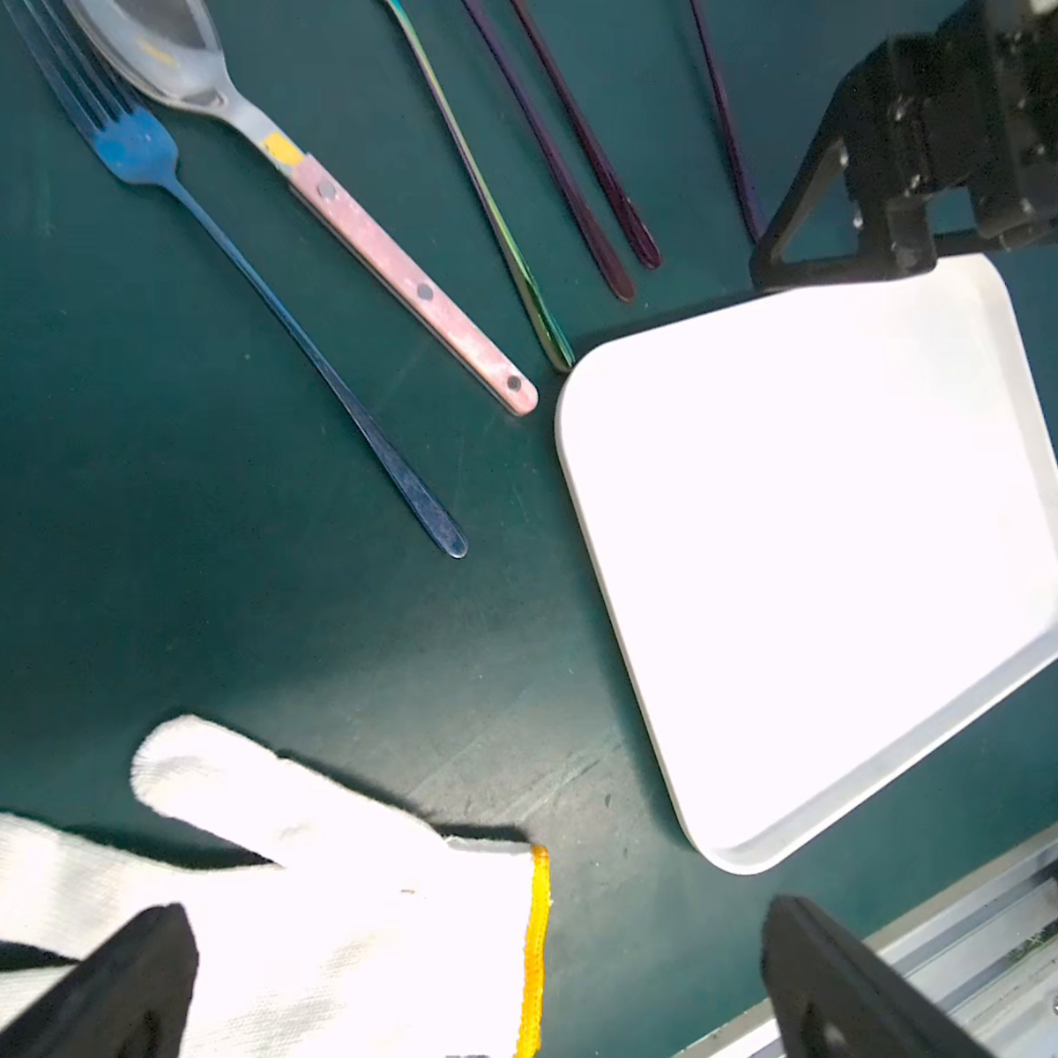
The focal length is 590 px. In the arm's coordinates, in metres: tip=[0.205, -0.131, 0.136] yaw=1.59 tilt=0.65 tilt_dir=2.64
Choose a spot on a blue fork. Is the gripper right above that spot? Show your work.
Blue fork: pixel (116, 122)
Going straight down, the gripper lands at: (356, 742)
Gap right in the image ≈ -0.082 m
Gap up in the image ≈ 0.195 m
Image right, in the arm's axes = (cos(yaw), sin(yaw)) = (cos(1.59), sin(1.59)) = (-0.019, 1.000)
Image up, in the arm's axes = (-sin(yaw), cos(yaw)) = (-1.000, -0.019)
Move = gap right · image right + gap up · image up = -0.082 · (-0.019, 1.000) + 0.195 · (-1.000, -0.019) = (-0.193, -0.086) m
Goal = tip + move = (0.205, -0.131) + (-0.193, -0.086) = (0.012, -0.217) m
Length of the move = √((-0.193)² + (-0.086)²) = 0.211 m
Lined up (within 0.02 m)? 0.211 ≥ 0.02, so no
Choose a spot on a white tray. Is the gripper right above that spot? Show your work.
White tray: pixel (810, 457)
Going straight down, the gripper lands at: (356, 742)
Gap right in the image ≈ 0.220 m
Gap up in the image ≈ 0.115 m
Image right, in the arm's axes = (cos(yaw), sin(yaw)) = (cos(1.59), sin(1.59)) = (-0.019, 1.000)
Image up, in the arm's axes = (-sin(yaw), cos(yaw)) = (-1.000, -0.019)
Move = gap right · image right + gap up · image up = 0.220 · (-0.019, 1.000) + 0.115 · (-1.000, -0.019) = (-0.119, 0.218) m
Goal = tip + move = (0.205, -0.131) + (-0.119, 0.218) = (0.086, 0.087) m
Length of the move = √((-0.119)² + 0.218²) = 0.248 m
Lined up (within 0.02 m)? 0.248 ≥ 0.02, so no
